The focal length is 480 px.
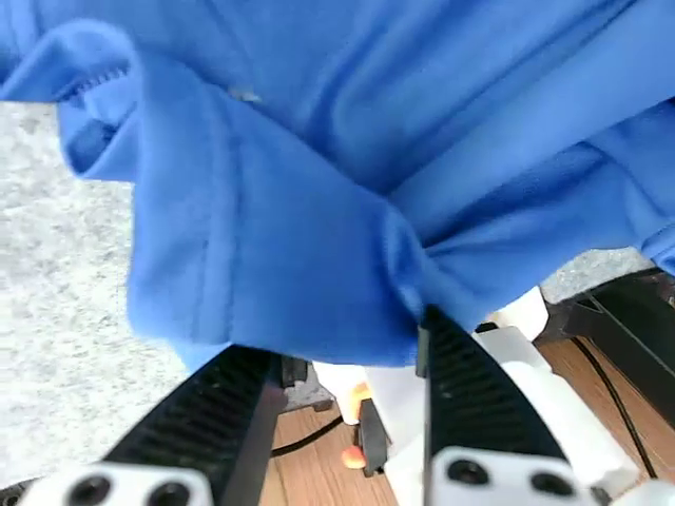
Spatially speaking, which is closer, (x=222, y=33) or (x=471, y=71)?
(x=222, y=33)

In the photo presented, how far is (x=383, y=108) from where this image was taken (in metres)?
0.15

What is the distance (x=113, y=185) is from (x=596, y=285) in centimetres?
22.5

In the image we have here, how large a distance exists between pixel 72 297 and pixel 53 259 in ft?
0.06

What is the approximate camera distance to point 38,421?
193 mm

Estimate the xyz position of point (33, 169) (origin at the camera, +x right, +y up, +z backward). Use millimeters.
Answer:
(-82, 22, -135)

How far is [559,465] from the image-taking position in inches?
2.91

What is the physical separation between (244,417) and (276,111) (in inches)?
3.44

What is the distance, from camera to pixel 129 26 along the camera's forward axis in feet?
0.39

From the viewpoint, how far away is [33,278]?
0.15 metres

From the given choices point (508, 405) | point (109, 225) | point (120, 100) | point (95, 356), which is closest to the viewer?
point (508, 405)

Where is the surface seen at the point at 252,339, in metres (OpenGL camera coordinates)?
(-0.017, -0.022, -0.115)

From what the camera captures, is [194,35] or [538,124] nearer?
[194,35]

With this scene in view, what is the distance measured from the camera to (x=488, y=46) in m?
0.15

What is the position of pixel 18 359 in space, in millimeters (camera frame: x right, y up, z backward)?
(-110, -40, -173)

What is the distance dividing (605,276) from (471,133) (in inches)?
5.08

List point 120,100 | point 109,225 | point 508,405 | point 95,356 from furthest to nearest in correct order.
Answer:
point 95,356
point 109,225
point 120,100
point 508,405

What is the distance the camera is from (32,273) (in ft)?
0.51

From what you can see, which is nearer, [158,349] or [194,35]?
[194,35]

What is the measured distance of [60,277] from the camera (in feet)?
0.52

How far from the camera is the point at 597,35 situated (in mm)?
149

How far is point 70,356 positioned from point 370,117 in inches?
5.48
